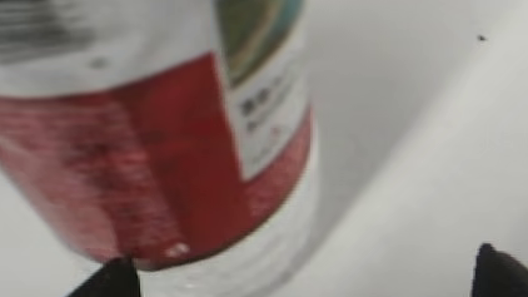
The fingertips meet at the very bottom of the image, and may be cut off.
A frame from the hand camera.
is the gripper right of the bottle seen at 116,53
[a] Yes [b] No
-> [a]
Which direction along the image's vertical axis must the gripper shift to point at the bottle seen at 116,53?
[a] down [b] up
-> [b]
